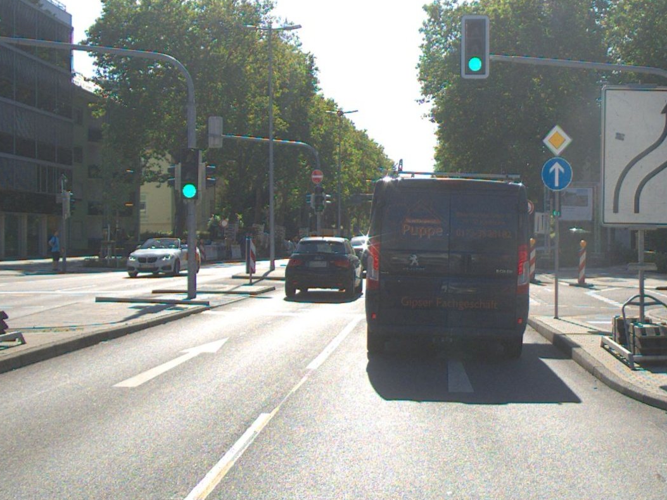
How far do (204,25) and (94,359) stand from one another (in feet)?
203

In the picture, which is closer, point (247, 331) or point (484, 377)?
point (484, 377)

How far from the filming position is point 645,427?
800 cm

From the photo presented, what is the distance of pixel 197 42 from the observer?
69266 millimetres

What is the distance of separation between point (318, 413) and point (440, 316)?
12.6 feet

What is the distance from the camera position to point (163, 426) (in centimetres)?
814

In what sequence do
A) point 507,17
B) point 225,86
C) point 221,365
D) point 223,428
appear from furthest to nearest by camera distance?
point 225,86
point 507,17
point 221,365
point 223,428

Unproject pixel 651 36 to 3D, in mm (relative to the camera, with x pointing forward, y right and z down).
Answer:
(61428, 19640, -12636)

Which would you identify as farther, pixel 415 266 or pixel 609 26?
pixel 609 26

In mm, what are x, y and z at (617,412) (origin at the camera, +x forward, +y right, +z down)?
(8707, 2452, 1350)

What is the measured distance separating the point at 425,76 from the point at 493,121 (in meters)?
5.74

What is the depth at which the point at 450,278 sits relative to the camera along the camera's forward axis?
39.7ft

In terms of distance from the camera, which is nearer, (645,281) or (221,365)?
(221,365)

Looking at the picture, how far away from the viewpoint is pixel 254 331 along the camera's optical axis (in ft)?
53.2

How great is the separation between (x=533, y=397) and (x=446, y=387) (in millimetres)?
963

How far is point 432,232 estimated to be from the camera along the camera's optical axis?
1214 cm

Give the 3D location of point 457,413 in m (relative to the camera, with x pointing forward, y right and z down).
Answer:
(8.53, 1.04, 1.31)

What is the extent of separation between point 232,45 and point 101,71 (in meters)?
9.04

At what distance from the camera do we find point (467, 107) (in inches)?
2503

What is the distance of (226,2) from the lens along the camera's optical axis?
7453 cm

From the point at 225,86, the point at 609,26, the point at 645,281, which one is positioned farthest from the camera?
the point at 225,86

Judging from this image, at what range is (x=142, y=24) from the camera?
68.6 meters

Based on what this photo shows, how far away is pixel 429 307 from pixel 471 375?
121cm
